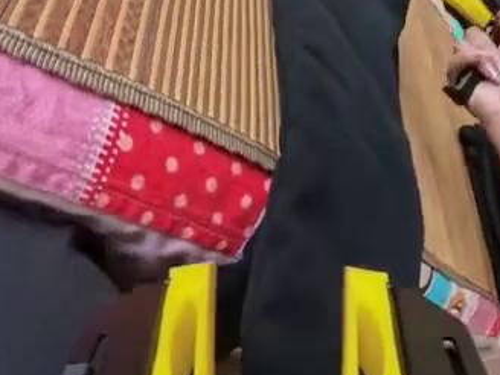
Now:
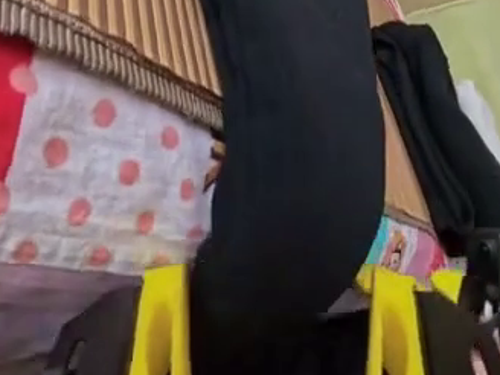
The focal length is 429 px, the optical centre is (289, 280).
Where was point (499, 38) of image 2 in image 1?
out of view
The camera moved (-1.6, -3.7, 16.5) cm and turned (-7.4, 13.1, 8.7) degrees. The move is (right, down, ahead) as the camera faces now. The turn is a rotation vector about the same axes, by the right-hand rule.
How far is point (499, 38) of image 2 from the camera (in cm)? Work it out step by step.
Match in image 1: out of view, so can't triangulate
Depth: about 177.9 cm
